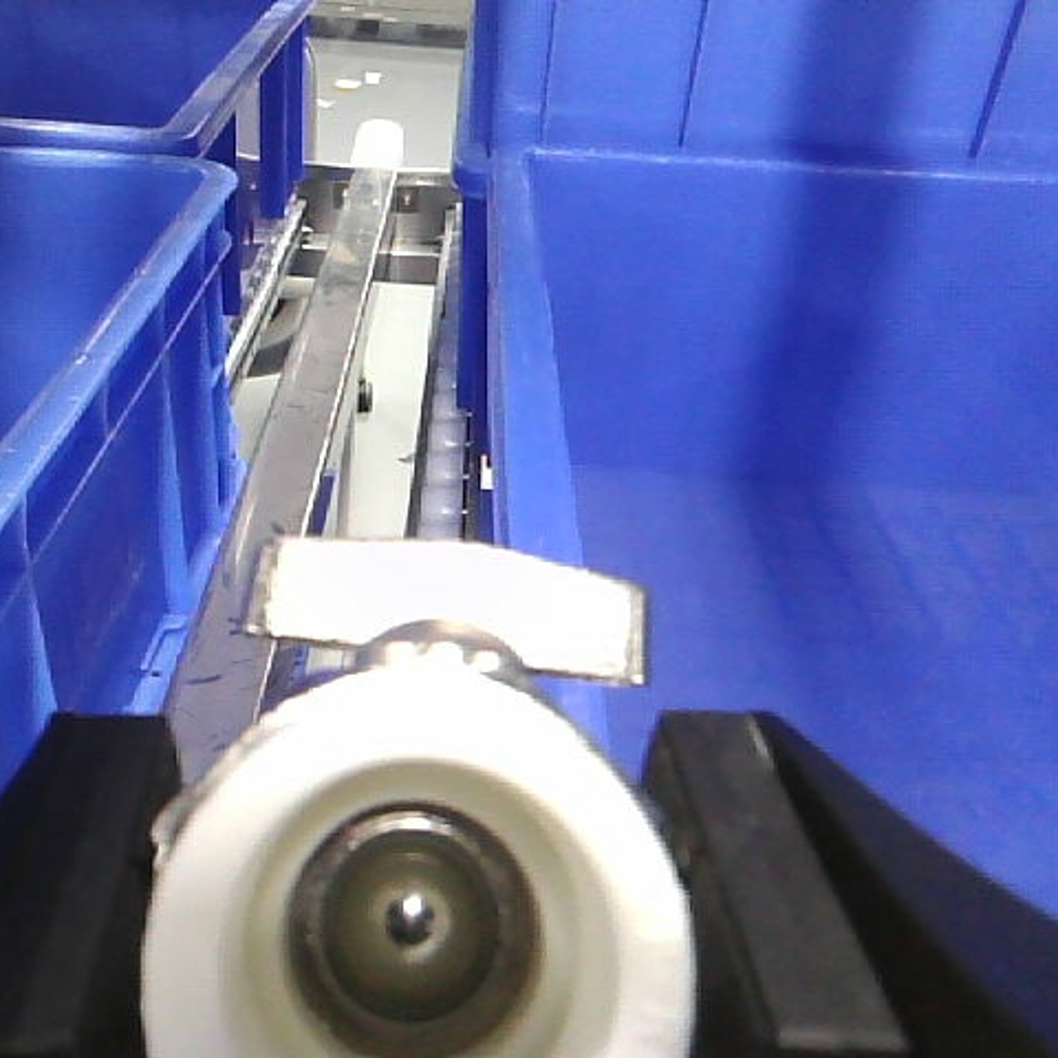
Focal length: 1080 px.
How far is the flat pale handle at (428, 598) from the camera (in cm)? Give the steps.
True span ≈ 4.6 cm
Endpoints: (257, 575), (644, 627)
Apparent span = √((644 − 257)² + (627 − 575)²) = 390 px
Distance = focal length × true span / apparent span = 1080 × 4.6 / 390 = 12.7 cm
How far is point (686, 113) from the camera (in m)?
0.51
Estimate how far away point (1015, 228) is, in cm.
50.0
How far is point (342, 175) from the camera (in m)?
0.98
